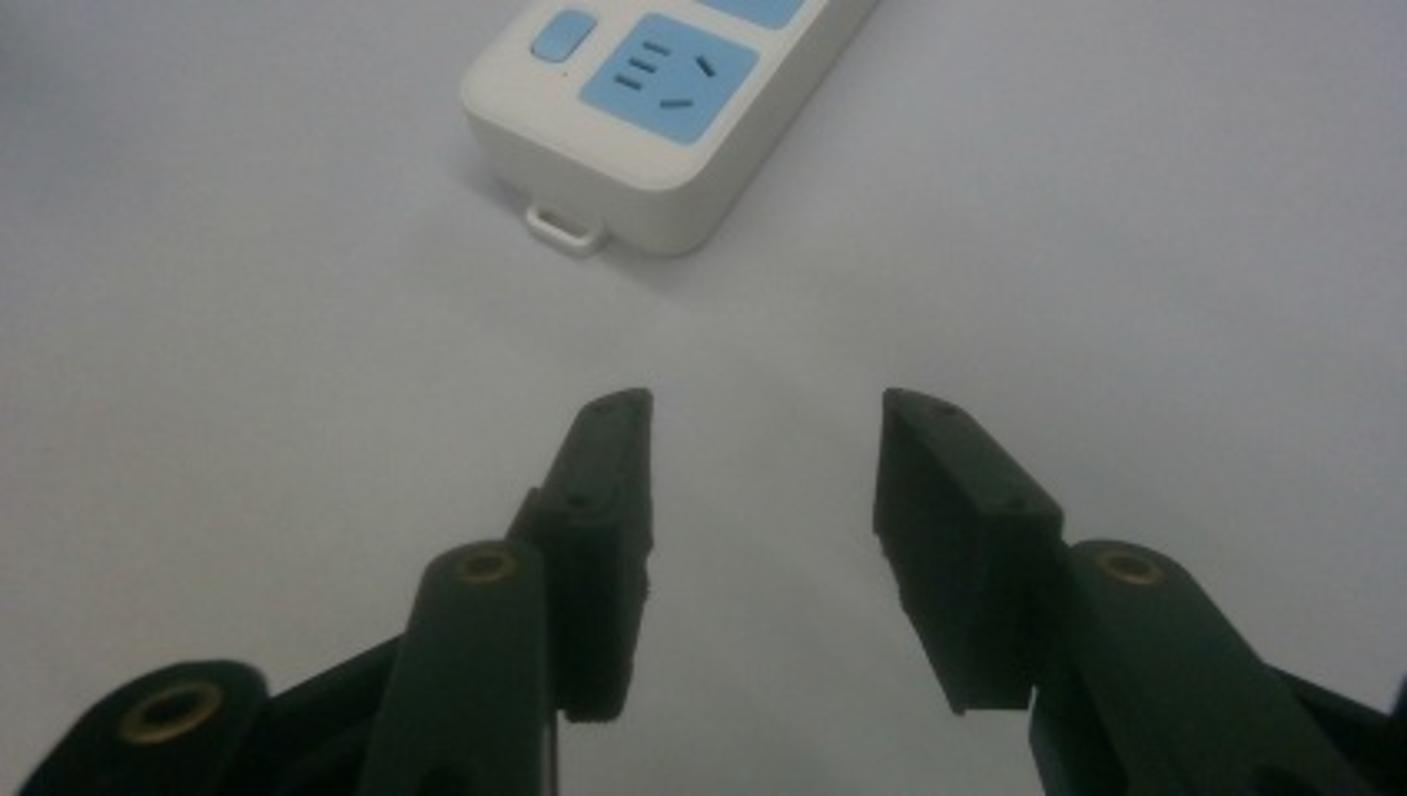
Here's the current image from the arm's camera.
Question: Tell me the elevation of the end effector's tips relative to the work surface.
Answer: The tips are 6.0 cm up.

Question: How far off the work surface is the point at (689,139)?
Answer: Its height is 3.0 cm.

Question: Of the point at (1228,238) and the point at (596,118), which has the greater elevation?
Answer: The point at (596,118) is higher.

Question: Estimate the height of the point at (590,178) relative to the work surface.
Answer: Its height is 2.4 cm.

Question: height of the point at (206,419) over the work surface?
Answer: Its height is 0.0 cm.

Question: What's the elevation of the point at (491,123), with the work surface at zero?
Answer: It's 2.7 cm up.

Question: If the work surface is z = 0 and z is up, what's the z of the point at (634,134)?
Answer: Its height is 2.9 cm.

